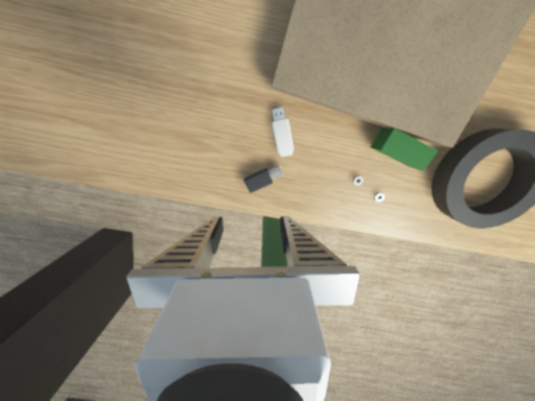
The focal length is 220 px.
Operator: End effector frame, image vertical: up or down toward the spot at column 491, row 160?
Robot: I'd say up.
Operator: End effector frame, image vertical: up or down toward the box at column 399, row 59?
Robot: I'd say up.
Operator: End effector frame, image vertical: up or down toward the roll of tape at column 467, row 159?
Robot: I'd say up.
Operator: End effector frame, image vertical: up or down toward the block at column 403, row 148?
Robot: I'd say up.
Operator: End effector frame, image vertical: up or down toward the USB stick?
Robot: I'd say up.
